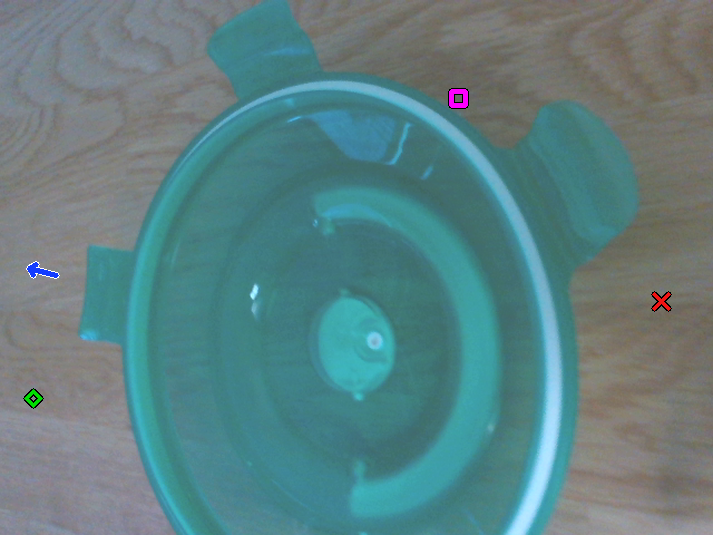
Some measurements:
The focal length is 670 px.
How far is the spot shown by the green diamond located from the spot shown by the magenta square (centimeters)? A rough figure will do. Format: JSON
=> {"result_cm": 27}
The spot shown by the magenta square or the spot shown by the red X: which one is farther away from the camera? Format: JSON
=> {"result": "spot shown by the magenta square"}
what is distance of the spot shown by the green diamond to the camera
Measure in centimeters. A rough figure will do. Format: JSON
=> {"result_cm": 35}
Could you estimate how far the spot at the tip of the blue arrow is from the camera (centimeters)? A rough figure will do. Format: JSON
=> {"result_cm": 36}
